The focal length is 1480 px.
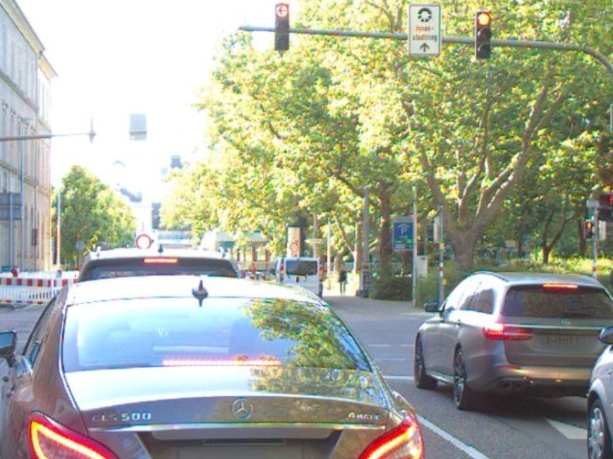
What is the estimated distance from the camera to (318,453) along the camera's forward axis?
5.61 metres

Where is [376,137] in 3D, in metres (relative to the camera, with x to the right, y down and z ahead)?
(2.51, -3.15, 53.29)

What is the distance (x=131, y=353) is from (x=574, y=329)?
32.1ft

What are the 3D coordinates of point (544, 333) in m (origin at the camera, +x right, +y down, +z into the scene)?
(2.45, 1.02, 15.33)

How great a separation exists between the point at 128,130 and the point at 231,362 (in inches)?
1654

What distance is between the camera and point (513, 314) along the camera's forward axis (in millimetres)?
15712

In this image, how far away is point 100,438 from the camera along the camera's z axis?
18.4ft

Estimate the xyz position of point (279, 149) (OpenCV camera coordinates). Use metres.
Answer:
(-1.33, -3.66, 70.28)

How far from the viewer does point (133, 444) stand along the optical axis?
18.3ft

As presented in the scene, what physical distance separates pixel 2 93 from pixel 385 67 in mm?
27526

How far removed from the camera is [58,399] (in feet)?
18.4

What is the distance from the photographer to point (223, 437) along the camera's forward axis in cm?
565

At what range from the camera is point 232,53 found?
70.8 metres

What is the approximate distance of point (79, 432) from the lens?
5658 millimetres

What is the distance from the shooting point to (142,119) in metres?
47.8
